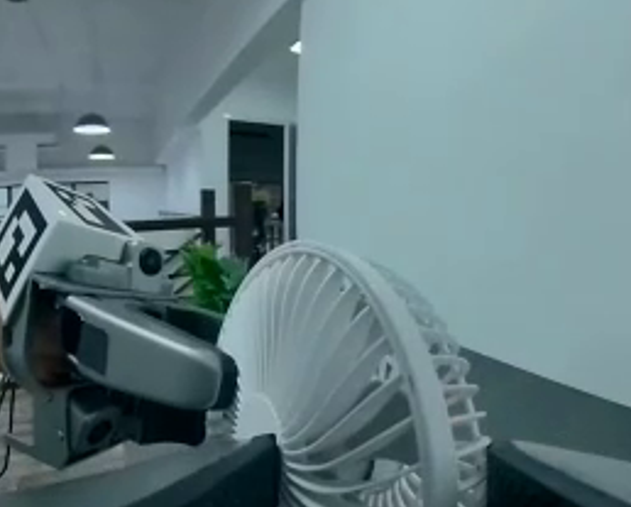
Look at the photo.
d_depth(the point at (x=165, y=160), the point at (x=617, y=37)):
194in.
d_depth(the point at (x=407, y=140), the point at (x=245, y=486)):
39in.
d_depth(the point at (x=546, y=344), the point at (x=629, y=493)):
26in.
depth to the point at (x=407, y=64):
41in.
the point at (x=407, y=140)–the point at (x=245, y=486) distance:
43in.
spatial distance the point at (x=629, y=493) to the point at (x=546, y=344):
32in.
